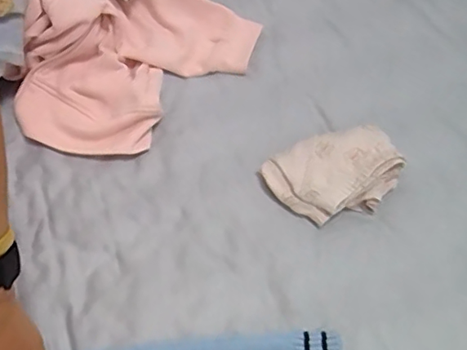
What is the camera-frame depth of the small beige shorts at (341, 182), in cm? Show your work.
Edges: (272, 193), (404, 157)
Actual size across the view ≈ 14.9 cm
Apparent size = √((404 - 272)² + (193 - 157)²) = 137 px
Focal length ≈ 530 px
Distance from the camera = focal length × actual size / apparent size = 530 × 14.9 / 137 = 57.6 cm
